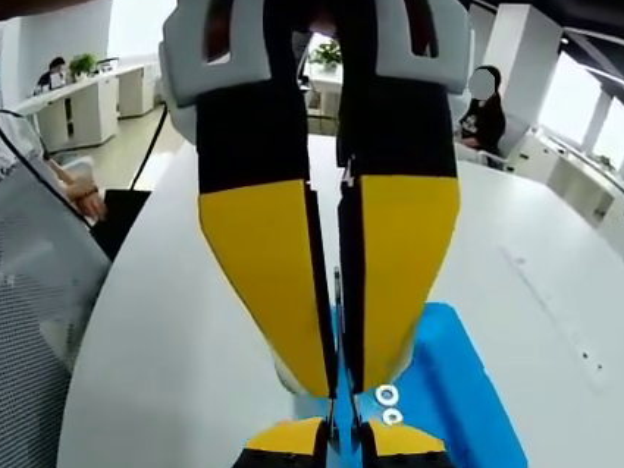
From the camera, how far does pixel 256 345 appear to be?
25.6 cm

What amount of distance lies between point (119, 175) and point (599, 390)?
8.896ft

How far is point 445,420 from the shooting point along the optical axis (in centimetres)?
20.6

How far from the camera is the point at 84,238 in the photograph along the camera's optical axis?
0.926ft

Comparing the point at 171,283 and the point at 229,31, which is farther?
the point at 171,283

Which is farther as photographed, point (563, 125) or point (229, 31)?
point (563, 125)

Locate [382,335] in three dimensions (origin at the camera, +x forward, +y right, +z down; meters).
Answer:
(0.060, 0.014, 0.021)

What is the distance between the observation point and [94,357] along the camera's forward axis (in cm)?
21.5

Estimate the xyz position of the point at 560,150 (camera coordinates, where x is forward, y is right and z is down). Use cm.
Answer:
(232.1, 243.0, -97.0)

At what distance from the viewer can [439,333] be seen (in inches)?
10.03

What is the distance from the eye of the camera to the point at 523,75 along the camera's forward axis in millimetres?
3033

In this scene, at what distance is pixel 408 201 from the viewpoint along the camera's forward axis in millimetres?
58

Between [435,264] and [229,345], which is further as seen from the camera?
[229,345]

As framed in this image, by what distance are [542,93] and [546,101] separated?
23.9cm

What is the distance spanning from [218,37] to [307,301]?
6.7 cm

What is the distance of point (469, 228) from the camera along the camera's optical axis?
0.493 meters

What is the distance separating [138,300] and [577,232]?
3.174 ft
